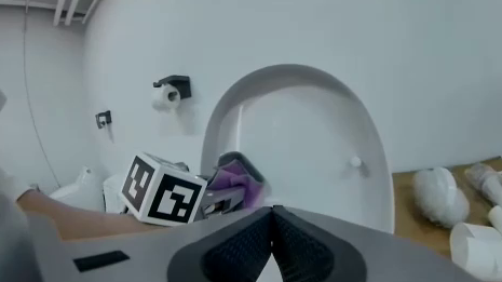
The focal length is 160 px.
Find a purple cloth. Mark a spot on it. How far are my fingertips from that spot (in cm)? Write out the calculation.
Where the fingertips would meet: at (262, 202), depth ≈ 10.7 cm
Purple cloth: at (232, 174), depth ≈ 30.1 cm
Forward = object depth - fingertip depth = 30.1 - 10.7 = 19.4 cm
Right of the fingertips ≈ -7.0 cm
Down from the fingertips ≈ 4.0 cm
Straight-line distance = sqrt(forward^2 + right^2 + down^2) = sqrt(19.4^2 + (-7.0)^2 + 4.0^2) = 21.0 cm
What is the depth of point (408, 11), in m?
0.37
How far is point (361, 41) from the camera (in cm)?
44.9
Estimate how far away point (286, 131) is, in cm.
28.7
